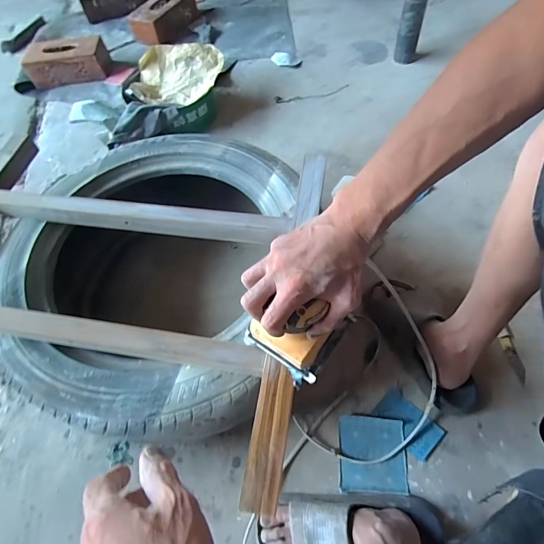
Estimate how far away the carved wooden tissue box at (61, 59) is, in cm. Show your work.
Endpoints: (22, 68), (109, 53)
Real span ≈ 30.9 cm
Span in the image = √((109 - 22)² + (68 - 53)²) = 88 px
Focal length ≈ 360 px
Distance from the camera = focal length · real span / span in the image = 360 · 30.9 / 88 = 126.4 cm
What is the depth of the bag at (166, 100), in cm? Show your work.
Endpoints: (109, 144), (222, 53)
Real span ≈ 42.3 cm
Span in the image = √((222 - 109)² + (144 - 53)²) = 145 px
Distance from the camera = focal length · real span / span in the image = 360 · 42.3 / 145 = 105.0 cm
